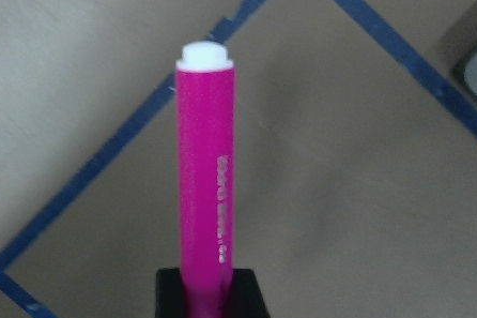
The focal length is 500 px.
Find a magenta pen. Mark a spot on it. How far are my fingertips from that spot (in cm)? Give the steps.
Where the fingertips would meet: pixel (204, 299), depth ≈ 16.0 cm
Magenta pen: pixel (204, 71), depth ≈ 13.1 cm
Ahead = object depth - fingertip depth = 13.1 - 16.0 = -2.9 cm
Right of the fingertips ≈ -0.2 cm
Down from the fingertips ≈ -7.1 cm
Distance = √(ahead² + right² + down²) = √((-2.9)² + (-0.2)² + (-7.1)²) = 7.7 cm
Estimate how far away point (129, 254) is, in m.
0.28
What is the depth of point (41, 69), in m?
0.26
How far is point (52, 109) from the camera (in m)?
0.27
